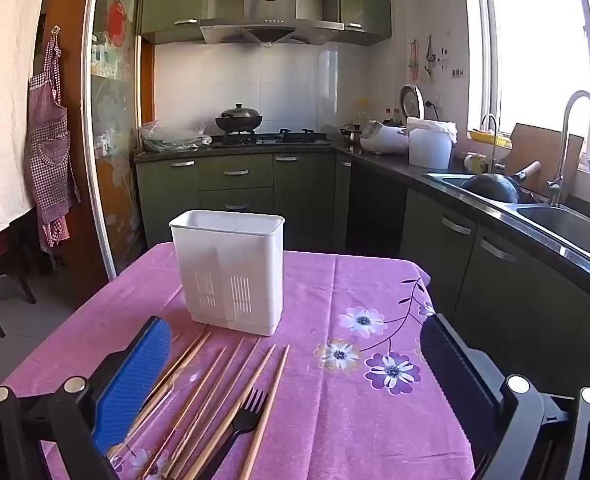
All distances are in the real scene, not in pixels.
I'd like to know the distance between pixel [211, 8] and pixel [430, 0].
1.59 m

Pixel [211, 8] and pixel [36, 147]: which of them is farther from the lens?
Pixel [211, 8]

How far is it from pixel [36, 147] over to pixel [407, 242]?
1.65 m

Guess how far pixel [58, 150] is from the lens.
1.03 m

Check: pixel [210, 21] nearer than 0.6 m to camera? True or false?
False

